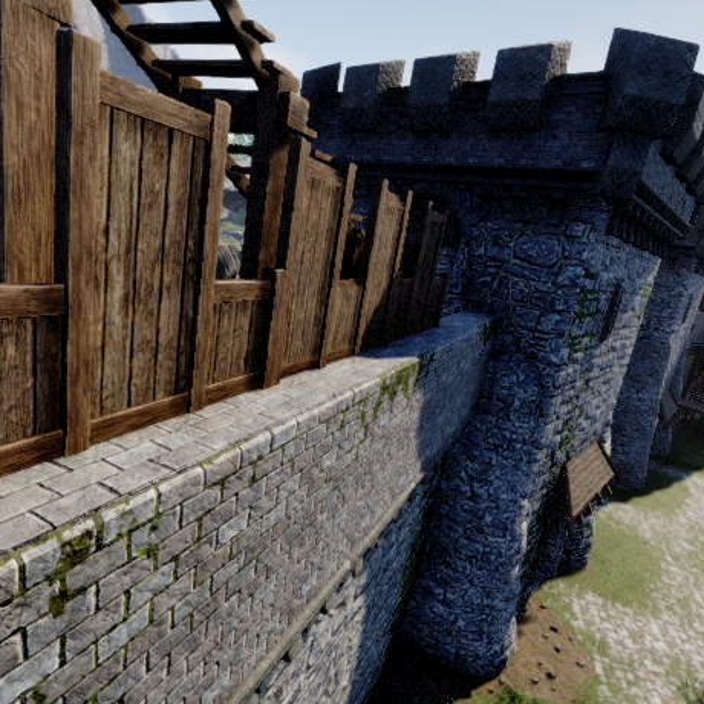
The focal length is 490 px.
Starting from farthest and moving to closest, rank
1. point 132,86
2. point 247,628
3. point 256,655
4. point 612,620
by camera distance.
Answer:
point 612,620
point 256,655
point 247,628
point 132,86

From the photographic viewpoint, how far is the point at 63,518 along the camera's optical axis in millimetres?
2290

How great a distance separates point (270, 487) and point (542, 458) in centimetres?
1228

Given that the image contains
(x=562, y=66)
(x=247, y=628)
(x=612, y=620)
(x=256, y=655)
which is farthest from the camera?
(x=612, y=620)

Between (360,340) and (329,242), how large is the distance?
1.67 metres

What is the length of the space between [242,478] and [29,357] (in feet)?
5.14

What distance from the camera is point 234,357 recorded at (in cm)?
415

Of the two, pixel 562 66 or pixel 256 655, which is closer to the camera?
pixel 256 655

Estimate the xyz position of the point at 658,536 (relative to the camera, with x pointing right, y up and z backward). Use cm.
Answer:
(1545, -931, -2476)

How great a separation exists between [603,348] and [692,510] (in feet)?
62.4

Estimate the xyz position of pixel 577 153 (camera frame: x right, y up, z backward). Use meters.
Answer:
(5.38, 4.72, -11.93)

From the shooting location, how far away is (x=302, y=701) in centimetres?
765

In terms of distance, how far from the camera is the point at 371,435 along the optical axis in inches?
232

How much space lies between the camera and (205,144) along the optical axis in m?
3.30

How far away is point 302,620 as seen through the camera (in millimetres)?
5157

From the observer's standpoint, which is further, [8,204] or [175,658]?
[175,658]

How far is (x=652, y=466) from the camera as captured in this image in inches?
1346

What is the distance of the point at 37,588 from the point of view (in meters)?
2.12

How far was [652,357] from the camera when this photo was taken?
28.9m

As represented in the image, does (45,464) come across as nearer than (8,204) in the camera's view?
Yes

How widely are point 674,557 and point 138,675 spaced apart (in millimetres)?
27043

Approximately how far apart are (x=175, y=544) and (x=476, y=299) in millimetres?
12590

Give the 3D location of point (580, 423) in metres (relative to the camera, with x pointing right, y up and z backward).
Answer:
(7.81, -2.45, -16.85)
